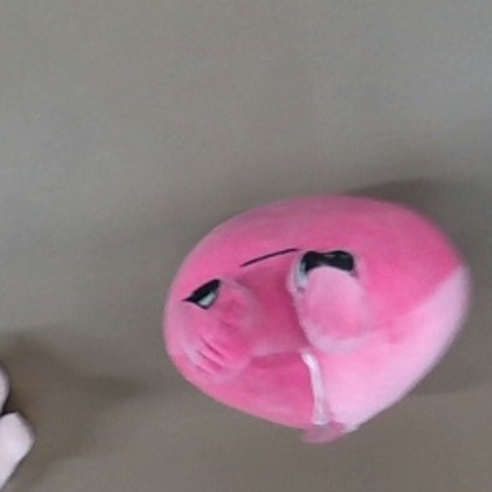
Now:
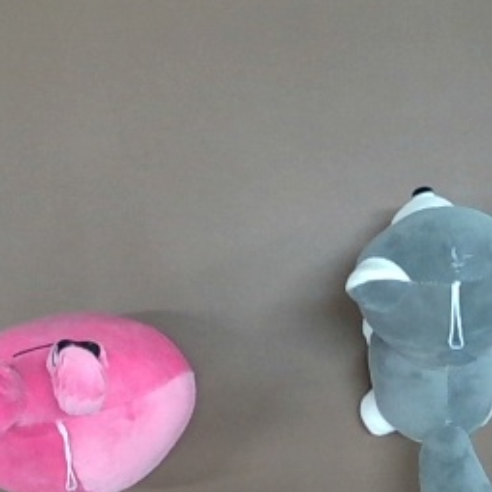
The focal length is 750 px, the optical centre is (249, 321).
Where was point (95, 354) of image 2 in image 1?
[351, 271]
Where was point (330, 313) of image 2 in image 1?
out of view
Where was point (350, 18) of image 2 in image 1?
out of view
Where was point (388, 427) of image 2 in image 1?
out of view
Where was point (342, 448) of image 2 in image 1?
out of view
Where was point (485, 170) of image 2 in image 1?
out of view
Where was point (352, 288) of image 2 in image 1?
out of view
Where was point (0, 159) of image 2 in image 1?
out of view
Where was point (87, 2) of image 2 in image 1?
out of view
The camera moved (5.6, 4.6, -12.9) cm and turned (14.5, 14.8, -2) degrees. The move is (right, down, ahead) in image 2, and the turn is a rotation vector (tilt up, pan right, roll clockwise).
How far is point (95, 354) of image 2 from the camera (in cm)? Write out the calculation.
Match in image 1: (351, 271)
Lens distortion: small
Without the rotation = (351, 271) rotated by (-14.5, -14.8, 2) degrees = (154, 464)
Shift in y = 464 - 354 = 110 px
Pixels from centre = 464 - 321 = 143 px
Depth = (focal length * move down - pixels from centre * move ahead) / shift = (750 * 4.6 - 143 * (-12.9)) / 110 = (3450 - (-1844.7)) / 110 = 5294.7 / 110 = 48.1 cm
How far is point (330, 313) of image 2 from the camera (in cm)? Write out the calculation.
Match in image 1: out of view, so can't triangulate
Depth ~ 64.6 cm
